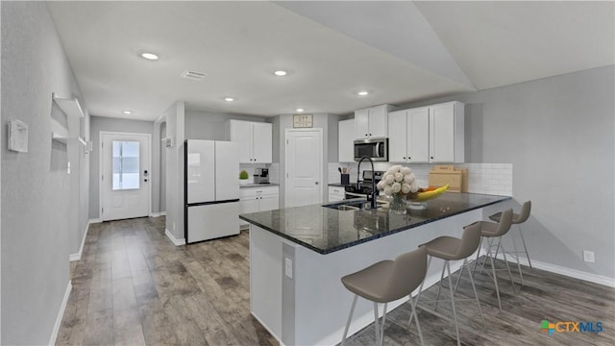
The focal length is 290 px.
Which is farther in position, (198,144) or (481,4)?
(198,144)

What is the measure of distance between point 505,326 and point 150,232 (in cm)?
544

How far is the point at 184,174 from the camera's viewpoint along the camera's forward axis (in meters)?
4.57

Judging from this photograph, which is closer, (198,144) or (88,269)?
(88,269)

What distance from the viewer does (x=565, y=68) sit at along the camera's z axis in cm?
316

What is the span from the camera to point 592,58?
9.59 feet

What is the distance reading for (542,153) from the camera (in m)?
3.44

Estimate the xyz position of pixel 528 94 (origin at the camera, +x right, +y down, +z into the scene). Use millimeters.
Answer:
(2717, -965, 3535)

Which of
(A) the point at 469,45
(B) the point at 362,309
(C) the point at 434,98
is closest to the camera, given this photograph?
(B) the point at 362,309

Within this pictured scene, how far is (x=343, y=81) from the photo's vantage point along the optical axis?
349 centimetres

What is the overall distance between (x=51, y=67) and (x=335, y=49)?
2162 mm

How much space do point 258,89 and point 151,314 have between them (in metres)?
2.82

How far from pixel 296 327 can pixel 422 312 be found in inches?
49.3

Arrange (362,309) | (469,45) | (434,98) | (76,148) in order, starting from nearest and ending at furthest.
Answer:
(362,309), (469,45), (76,148), (434,98)

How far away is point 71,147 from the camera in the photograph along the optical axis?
3.41 m

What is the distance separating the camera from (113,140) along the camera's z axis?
6.29m

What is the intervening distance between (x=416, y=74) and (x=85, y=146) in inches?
193

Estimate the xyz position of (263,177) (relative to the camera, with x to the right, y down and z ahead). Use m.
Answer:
(-0.94, 0.09, 6.16)

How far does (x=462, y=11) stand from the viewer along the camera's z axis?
8.61ft

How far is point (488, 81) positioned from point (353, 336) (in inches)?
135

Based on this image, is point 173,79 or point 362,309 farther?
point 173,79

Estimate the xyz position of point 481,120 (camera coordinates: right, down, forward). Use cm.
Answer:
(239, -72, 393)

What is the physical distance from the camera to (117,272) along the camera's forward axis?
339cm
